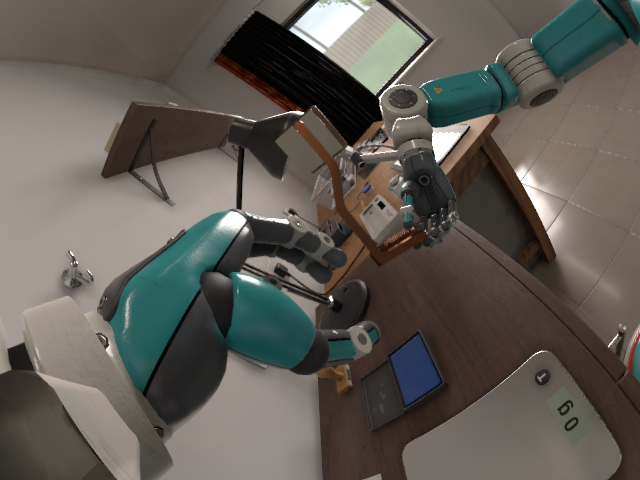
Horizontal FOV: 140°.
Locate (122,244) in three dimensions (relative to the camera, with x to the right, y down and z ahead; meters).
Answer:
(-0.413, 0.009, 0.439)

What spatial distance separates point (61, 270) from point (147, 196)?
0.38 meters

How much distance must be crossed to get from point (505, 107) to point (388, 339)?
16.61 inches

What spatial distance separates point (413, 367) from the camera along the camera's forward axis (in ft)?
1.11

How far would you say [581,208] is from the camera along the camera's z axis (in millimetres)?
796

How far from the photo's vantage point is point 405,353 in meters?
0.37

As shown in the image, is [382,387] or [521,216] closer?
[382,387]

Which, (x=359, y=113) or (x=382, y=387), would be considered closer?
(x=382, y=387)

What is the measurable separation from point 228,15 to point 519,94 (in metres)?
2.54

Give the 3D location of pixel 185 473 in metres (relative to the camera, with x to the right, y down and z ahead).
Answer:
(-0.176, 0.306, 0.213)

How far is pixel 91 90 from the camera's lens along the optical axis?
76.4 cm

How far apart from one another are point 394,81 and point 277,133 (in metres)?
2.21

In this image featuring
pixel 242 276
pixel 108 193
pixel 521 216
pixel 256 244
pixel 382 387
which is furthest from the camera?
pixel 521 216

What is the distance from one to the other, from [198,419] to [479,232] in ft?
3.31

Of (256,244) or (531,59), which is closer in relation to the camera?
(256,244)

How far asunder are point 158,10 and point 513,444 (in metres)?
2.36

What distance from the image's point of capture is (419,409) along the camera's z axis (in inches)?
11.50

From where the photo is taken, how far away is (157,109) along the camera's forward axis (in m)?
0.55

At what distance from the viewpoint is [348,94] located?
1.95 metres

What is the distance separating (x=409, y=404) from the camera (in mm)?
299

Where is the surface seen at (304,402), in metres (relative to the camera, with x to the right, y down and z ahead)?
(-0.032, 0.332, 0.465)

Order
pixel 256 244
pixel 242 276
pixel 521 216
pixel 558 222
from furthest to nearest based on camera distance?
pixel 558 222 → pixel 521 216 → pixel 256 244 → pixel 242 276

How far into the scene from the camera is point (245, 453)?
0.973 feet
